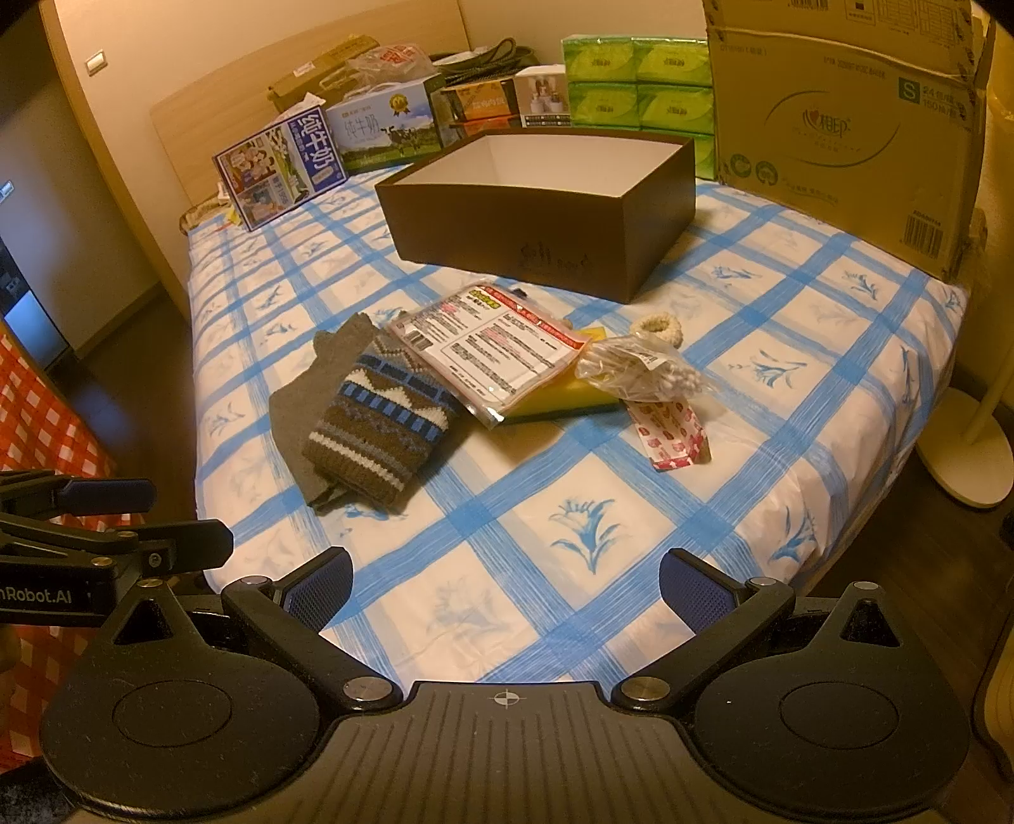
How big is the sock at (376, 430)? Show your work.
True span: about 11.3 cm
Endpoints: (340, 482), (424, 363)
Span in pixels = sqrt((424 - 340)^2 + (482 - 363)^2) = 146 px
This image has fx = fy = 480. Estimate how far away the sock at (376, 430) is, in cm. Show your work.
Distance = focal length * true span / span in pixels = 480 * 11.3 / 146 = 37.2 cm
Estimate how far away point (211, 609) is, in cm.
7.4
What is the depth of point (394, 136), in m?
0.929
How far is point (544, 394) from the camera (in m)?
0.357
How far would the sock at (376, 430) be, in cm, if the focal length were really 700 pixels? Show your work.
Distance = focal length * true span / span in pixels = 700 * 11.3 / 146 = 54.2 cm
